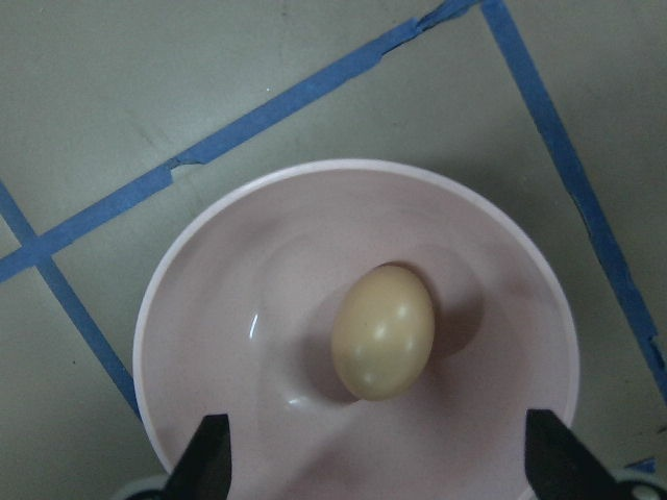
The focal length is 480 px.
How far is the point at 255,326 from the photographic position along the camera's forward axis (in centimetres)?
22.2

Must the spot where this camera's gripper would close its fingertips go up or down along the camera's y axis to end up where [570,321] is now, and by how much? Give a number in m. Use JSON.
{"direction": "up", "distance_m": 0.036}

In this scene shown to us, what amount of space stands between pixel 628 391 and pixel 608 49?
15.7cm

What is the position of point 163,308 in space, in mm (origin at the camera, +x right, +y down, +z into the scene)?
(-61, 20, 169)

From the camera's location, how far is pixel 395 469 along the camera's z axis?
206 millimetres

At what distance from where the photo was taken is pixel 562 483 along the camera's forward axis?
122 mm

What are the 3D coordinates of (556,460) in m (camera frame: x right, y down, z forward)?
(0.057, 0.054, 0.125)

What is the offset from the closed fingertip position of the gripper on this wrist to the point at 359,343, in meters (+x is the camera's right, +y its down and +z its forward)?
(-0.003, -0.020, 0.037)

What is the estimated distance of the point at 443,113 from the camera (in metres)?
0.21

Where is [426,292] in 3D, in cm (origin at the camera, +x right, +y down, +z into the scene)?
(3.8, 1.7, 20.3)

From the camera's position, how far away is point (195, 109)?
0.703 ft

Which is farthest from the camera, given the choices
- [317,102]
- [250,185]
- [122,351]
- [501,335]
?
[122,351]

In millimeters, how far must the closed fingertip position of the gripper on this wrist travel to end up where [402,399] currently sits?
65

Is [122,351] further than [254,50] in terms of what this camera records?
Yes

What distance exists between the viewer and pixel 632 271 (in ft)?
0.72

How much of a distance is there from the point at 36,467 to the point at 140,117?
19.5cm

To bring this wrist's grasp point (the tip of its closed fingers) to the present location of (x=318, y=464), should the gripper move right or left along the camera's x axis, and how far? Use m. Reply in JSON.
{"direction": "left", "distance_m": 0.020}

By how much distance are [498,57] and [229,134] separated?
120mm

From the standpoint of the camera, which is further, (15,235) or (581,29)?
(15,235)

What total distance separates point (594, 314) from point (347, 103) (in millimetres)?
149

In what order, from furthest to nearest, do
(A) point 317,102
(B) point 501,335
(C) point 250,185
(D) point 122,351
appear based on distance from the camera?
(D) point 122,351
(A) point 317,102
(B) point 501,335
(C) point 250,185

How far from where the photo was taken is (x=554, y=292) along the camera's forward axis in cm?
14.9

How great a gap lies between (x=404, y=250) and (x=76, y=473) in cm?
21.2

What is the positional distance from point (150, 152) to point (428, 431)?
0.575ft

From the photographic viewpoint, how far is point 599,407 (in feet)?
0.77

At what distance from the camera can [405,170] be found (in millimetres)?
146

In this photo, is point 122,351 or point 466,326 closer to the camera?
point 466,326
